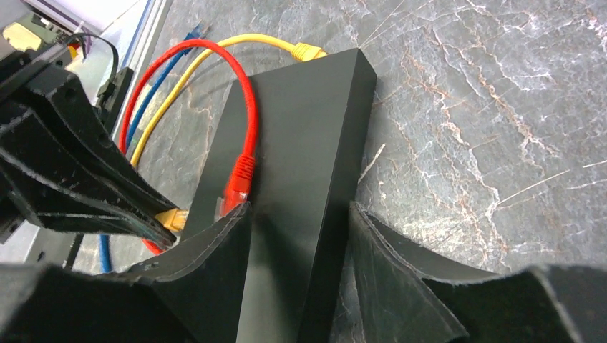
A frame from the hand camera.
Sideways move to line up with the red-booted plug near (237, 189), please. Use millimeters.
32 millimeters left

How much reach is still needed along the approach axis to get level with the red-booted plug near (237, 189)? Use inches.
0.5 inches

